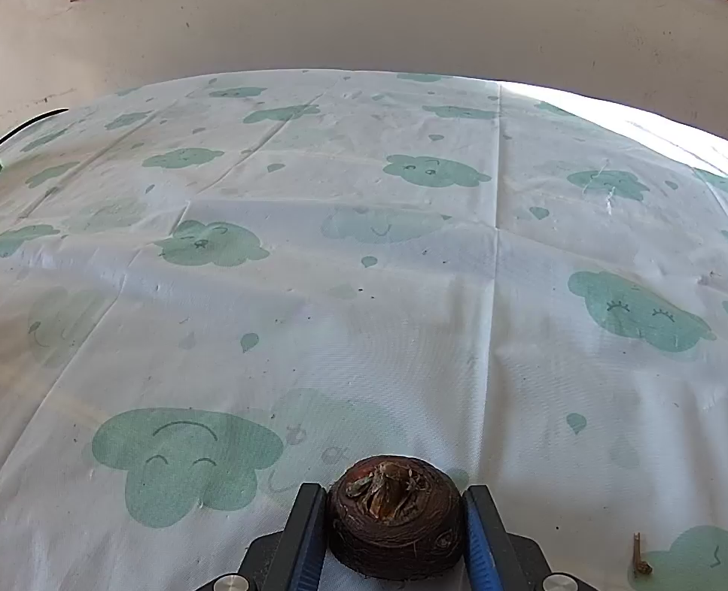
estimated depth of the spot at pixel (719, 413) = 5.3 inches
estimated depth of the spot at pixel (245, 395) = 6.0 inches
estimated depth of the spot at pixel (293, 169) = 11.3 inches
